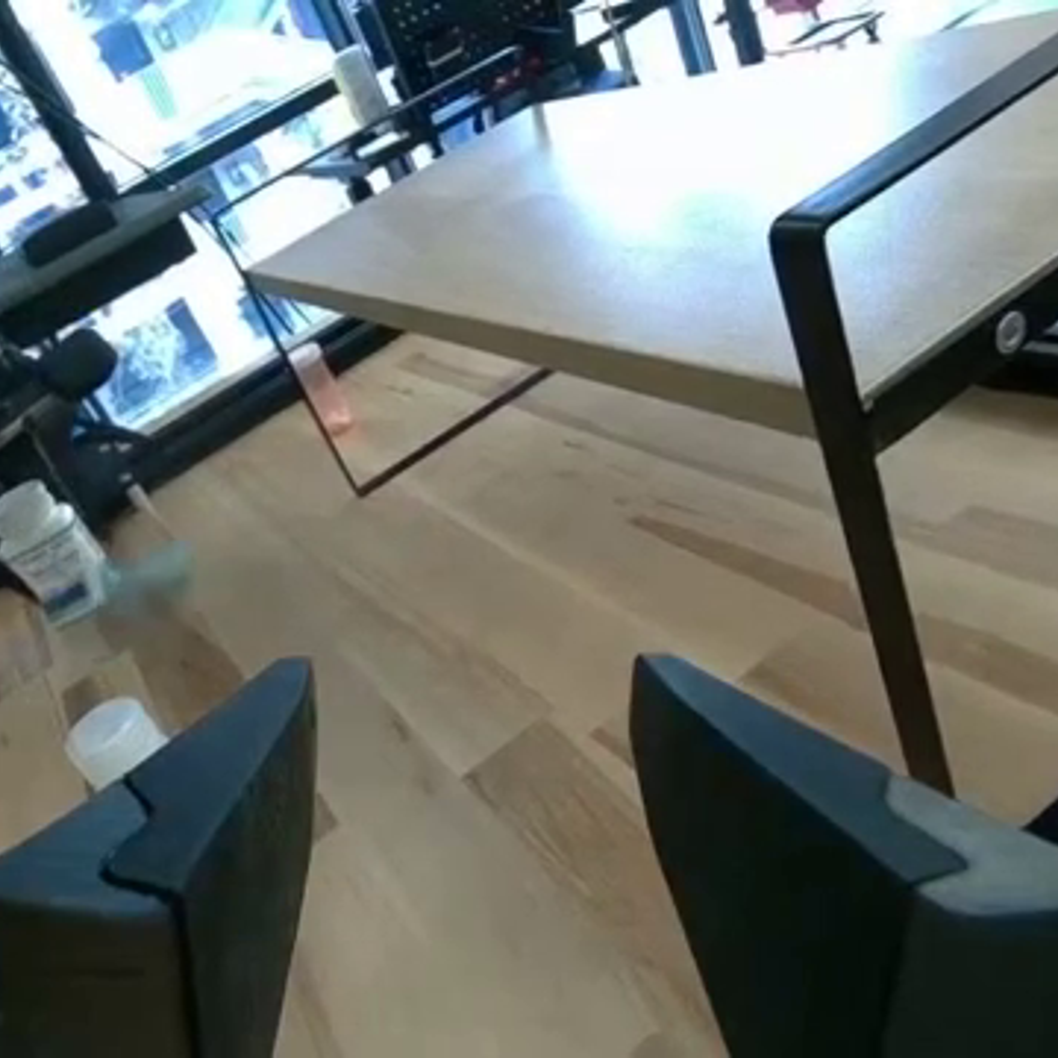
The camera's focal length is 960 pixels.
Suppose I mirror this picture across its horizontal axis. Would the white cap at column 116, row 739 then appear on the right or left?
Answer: left
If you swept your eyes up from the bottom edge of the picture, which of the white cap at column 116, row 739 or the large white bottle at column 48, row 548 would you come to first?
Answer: the white cap
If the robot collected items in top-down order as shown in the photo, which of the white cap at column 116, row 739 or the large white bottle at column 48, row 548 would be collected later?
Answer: the white cap
